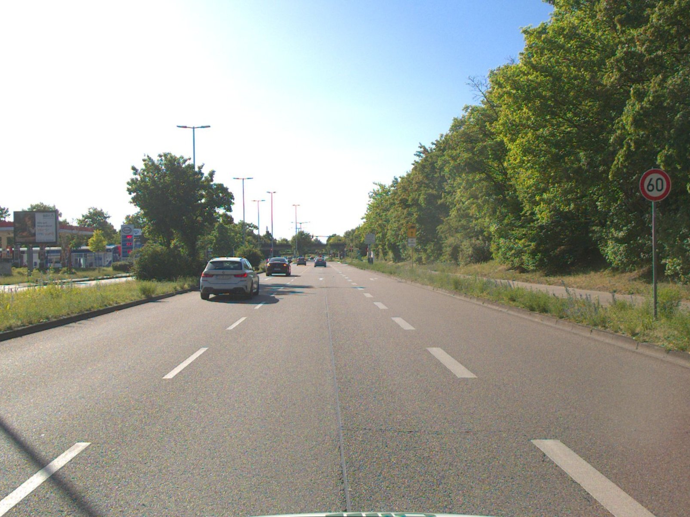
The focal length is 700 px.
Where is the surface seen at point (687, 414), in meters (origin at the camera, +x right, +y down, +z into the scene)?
(3.38, 1.47, 6.89)

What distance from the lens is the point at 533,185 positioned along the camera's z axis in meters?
28.1

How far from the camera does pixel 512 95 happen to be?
21504 mm

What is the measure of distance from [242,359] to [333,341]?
281 cm

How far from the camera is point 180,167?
3662 centimetres

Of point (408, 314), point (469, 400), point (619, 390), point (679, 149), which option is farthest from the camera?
point (408, 314)

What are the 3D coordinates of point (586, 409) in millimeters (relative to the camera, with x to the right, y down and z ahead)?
(2500, 1487, 7231)

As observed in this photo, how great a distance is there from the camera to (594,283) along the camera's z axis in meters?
25.8

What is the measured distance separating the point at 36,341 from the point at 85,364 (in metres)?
3.24

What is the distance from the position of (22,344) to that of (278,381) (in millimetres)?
5927

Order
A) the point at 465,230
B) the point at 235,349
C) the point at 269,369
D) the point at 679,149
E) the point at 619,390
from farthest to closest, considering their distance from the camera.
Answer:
1. the point at 465,230
2. the point at 679,149
3. the point at 235,349
4. the point at 269,369
5. the point at 619,390

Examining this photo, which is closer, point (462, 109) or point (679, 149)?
point (679, 149)

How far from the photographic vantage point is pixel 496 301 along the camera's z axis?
21.9 m

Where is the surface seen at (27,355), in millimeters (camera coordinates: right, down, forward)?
(-4937, 1432, 10827)

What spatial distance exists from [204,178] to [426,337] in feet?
88.5

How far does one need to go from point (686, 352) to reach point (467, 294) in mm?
15944

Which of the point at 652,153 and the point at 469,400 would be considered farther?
the point at 652,153

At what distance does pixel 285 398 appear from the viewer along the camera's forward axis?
25.1ft

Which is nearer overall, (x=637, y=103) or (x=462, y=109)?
(x=637, y=103)

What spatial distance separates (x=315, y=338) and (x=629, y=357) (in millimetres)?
5624

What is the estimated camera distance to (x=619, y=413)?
6.91 m

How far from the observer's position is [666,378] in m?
8.84

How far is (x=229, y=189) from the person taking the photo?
42.6m
